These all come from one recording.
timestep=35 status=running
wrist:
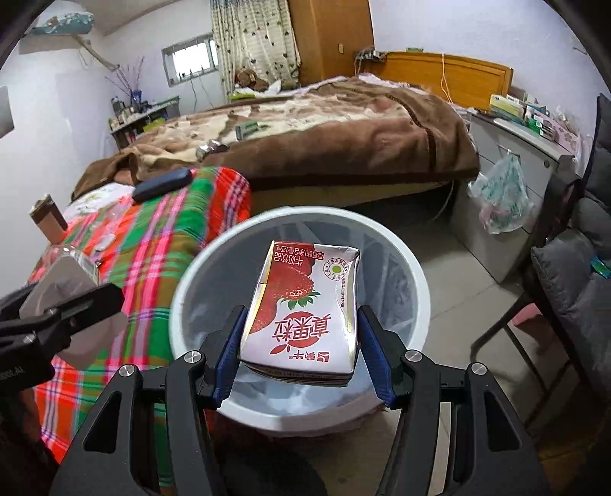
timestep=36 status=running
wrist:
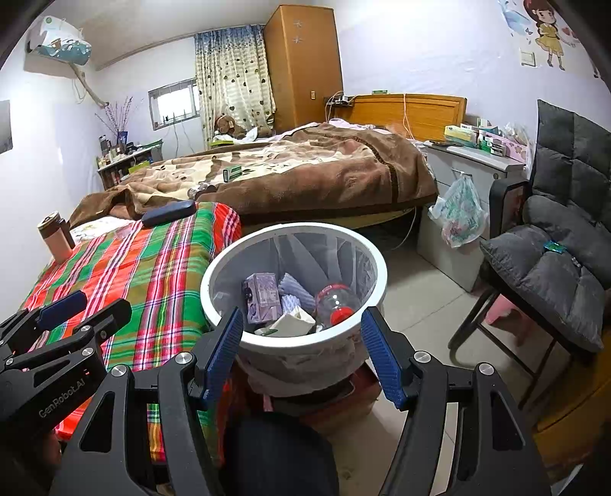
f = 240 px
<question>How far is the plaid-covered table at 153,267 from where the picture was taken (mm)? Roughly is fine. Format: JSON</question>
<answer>{"result_mm": 331}</answer>
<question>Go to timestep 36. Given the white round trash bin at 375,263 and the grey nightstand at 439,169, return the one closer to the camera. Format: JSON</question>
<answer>{"result": "white round trash bin"}</answer>
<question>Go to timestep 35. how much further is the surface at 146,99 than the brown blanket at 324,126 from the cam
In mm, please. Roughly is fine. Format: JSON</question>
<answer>{"result_mm": 1174}</answer>
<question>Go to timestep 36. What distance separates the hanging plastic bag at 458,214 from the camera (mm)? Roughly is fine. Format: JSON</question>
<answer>{"result_mm": 730}</answer>
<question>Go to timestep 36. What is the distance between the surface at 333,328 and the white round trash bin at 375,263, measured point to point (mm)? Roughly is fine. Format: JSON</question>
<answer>{"result_mm": 114}</answer>
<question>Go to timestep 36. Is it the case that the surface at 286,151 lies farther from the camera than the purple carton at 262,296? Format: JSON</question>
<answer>{"result": true}</answer>
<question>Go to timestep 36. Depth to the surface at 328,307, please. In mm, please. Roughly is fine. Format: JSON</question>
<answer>{"result_mm": 296}</answer>
